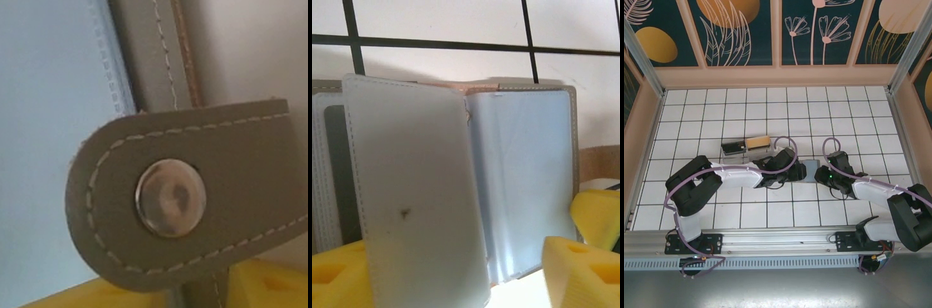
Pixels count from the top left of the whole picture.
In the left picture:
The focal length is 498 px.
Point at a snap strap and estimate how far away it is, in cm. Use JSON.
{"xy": [188, 193], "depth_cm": 6.0}
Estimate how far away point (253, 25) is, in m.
0.091
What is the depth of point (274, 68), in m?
0.089
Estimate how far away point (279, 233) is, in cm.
7.0
